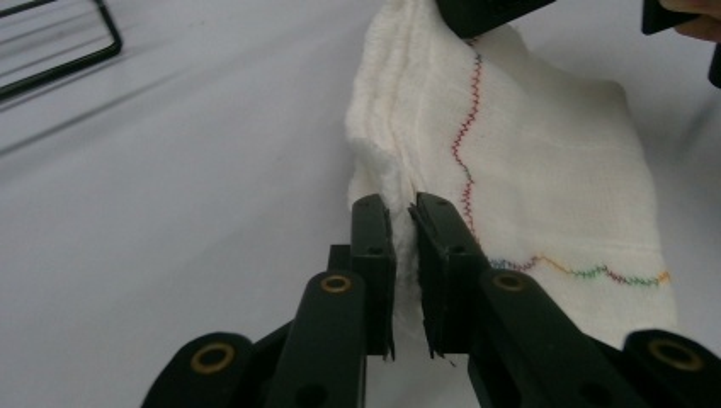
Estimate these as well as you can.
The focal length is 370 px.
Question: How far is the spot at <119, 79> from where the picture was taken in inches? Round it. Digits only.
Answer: 6

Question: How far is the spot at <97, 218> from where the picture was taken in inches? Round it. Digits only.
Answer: 5

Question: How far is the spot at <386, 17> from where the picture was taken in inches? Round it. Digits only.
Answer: 6

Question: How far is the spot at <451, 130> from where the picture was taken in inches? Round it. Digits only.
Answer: 6

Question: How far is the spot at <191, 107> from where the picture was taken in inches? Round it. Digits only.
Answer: 6

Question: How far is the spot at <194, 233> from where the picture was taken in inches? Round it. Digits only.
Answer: 5

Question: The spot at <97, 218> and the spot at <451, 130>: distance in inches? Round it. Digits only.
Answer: 6

